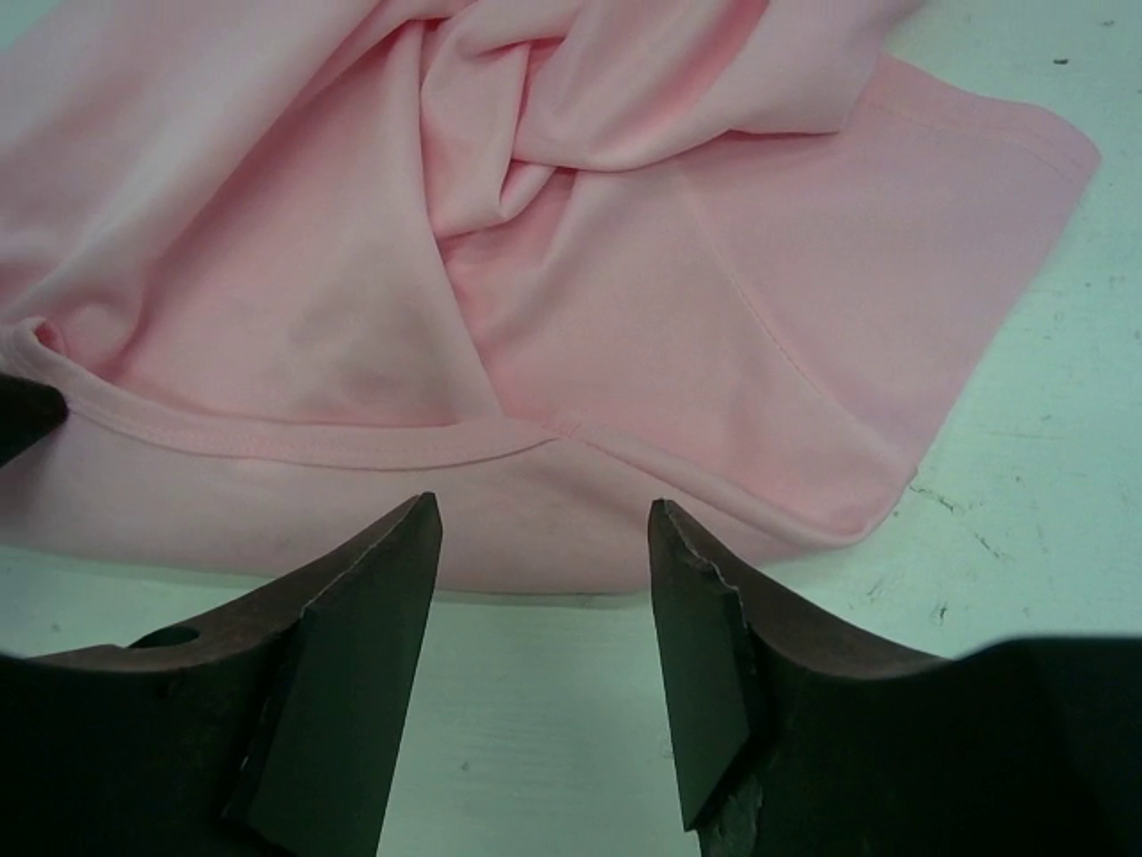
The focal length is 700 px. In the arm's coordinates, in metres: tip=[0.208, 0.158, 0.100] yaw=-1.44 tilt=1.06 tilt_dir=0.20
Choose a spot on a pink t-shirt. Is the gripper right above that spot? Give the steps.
Pink t-shirt: at (557, 266)
Where the gripper would land: (577, 530)
Gap right in the image ≈ -0.007 m
Gap up in the image ≈ 0.090 m
Image right, in the arm's axes = (cos(yaw), sin(yaw)) = (cos(-1.44), sin(-1.44)) = (0.130, -0.991)
Image up, in the arm's axes = (-sin(yaw), cos(yaw)) = (0.991, 0.130)
Move = gap right · image right + gap up · image up = -0.007 · (0.130, -0.991) + 0.090 · (0.991, 0.130) = (0.088, 0.019) m
New position = tip + move = (0.208, 0.158) + (0.088, 0.019) = (0.296, 0.177) m
Length of the move = √(0.088² + 0.019²) = 0.090 m
Lined up (within 0.02 m)? 0.090 ≥ 0.02, so no
